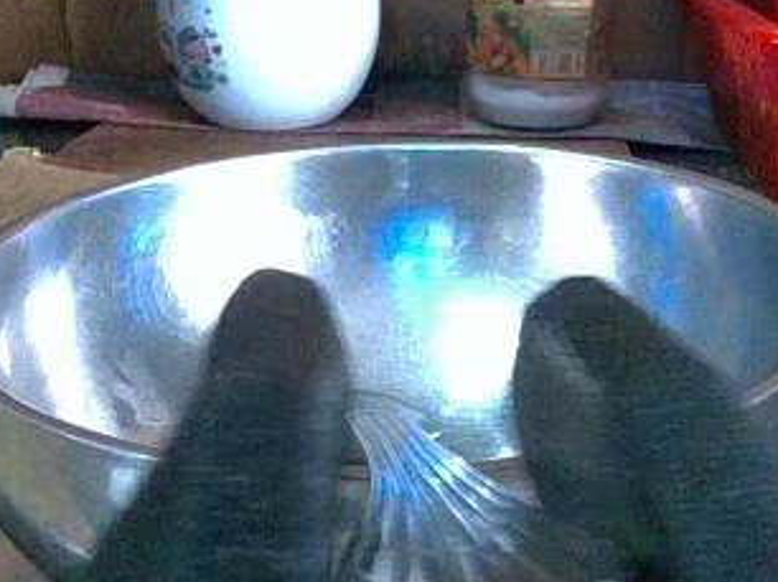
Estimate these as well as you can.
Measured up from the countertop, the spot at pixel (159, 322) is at 0.045 m.
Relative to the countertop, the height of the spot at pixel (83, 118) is 0.000 m.
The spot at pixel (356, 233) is 0.054 m above the countertop.
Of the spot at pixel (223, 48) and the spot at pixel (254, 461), the spot at pixel (254, 461) is higher.
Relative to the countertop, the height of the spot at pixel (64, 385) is 0.044 m.
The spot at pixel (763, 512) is 0.096 m above the countertop.
